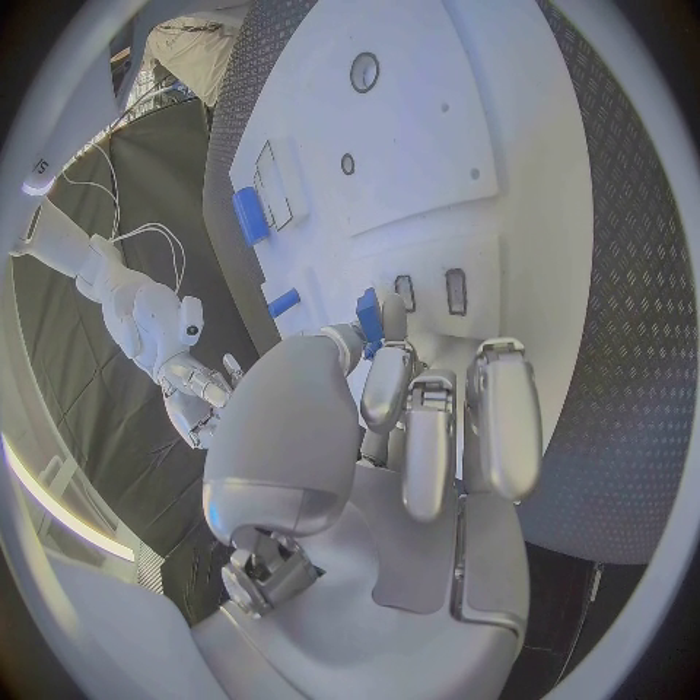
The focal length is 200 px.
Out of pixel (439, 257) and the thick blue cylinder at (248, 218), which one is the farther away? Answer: The thick blue cylinder at (248, 218).
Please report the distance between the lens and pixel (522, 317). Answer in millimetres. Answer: 89 mm.
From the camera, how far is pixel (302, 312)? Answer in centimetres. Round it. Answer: 25 cm.
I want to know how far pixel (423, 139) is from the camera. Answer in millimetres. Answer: 76 mm.
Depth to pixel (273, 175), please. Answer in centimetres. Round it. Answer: 15 cm.
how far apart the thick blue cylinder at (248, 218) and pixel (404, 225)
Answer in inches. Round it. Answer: 8 in.
